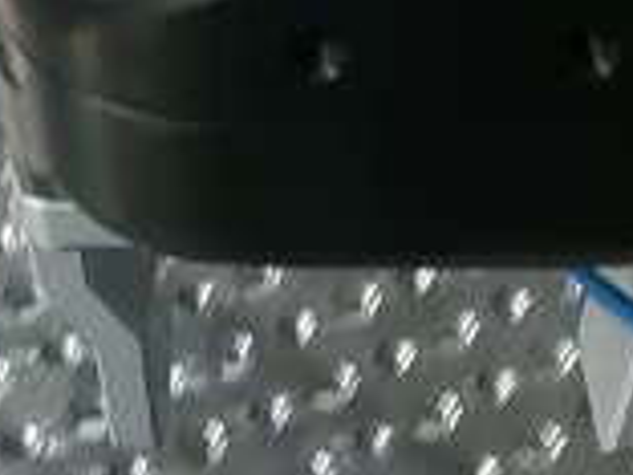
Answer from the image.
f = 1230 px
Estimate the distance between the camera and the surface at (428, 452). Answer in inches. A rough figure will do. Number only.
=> 9
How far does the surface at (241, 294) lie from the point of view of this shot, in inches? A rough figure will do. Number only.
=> 9
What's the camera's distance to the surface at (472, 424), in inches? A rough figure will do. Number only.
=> 9
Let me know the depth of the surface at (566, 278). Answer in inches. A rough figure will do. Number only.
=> 10
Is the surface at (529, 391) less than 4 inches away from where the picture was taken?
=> No.
